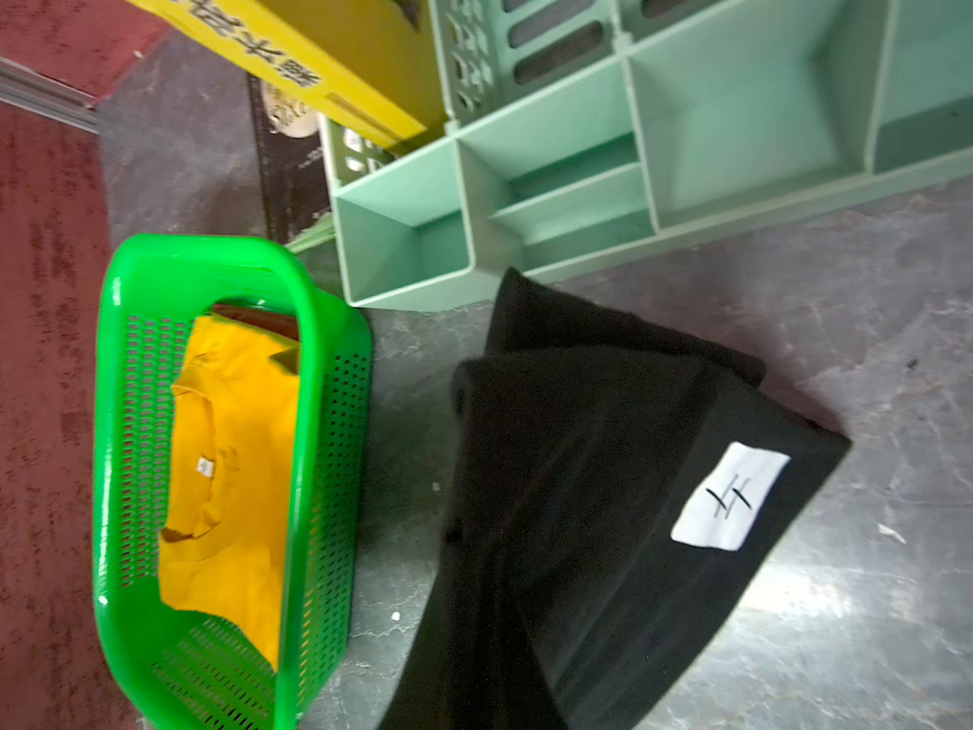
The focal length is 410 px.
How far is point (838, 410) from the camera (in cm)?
20.5
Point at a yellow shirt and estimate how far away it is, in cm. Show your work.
Pixel: (236, 389)
Opposite edges: (217, 616), (240, 323)
Apparent size = sqrt((240 - 217)^2 + (616 - 323)^2) = 294 px
Actual size: about 26.7 cm
Depth = focal length * actual size / apparent size = 410 * 26.7 / 294 = 37.2 cm
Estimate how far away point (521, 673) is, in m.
0.07
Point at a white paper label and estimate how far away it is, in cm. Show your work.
Pixel: (723, 505)
Opposite edges: (701, 546), (756, 448)
Apparent size = sqrt((756 - 701)^2 + (546 - 448)^2) = 112 px
Actual size: about 4.7 cm
Depth = focal length * actual size / apparent size = 410 * 4.7 / 112 = 17.2 cm
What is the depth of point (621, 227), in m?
0.24
